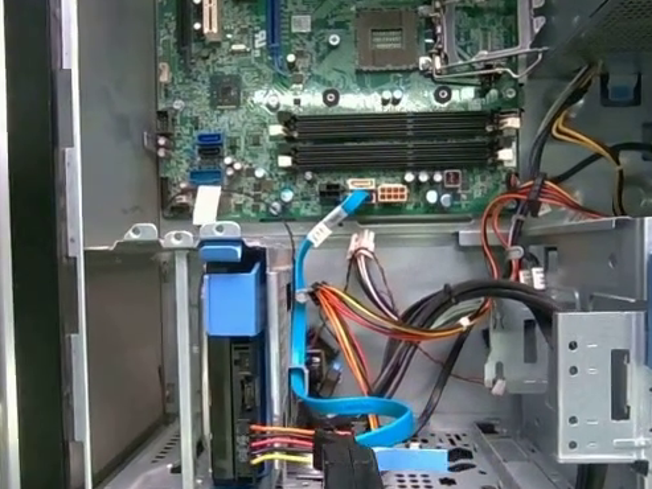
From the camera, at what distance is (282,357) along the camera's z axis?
24.0cm

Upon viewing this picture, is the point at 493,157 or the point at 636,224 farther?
the point at 493,157

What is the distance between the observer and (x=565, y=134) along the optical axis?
316mm

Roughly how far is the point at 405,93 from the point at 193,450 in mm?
260

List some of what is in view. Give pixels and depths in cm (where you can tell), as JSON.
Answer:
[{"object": "disk", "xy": [240, 394], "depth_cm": 22.2}, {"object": "thin blue data cable", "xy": [303, 325]}]

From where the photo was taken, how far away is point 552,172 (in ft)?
1.184

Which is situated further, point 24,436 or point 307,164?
point 307,164

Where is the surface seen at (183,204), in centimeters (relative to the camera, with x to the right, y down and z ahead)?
(-9.8, -2.8, 35.9)

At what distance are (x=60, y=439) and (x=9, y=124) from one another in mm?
128

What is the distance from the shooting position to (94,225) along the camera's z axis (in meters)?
0.281

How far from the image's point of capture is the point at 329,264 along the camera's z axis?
0.369 metres

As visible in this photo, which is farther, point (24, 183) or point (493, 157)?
point (493, 157)

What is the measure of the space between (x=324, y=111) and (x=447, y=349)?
0.611 ft

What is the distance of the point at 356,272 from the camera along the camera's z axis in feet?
1.148

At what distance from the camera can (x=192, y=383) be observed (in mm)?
224

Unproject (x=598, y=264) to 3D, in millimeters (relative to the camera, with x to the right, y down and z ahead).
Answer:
(128, 10, 246)

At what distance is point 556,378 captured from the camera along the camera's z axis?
0.690 feet

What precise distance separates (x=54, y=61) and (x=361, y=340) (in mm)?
249
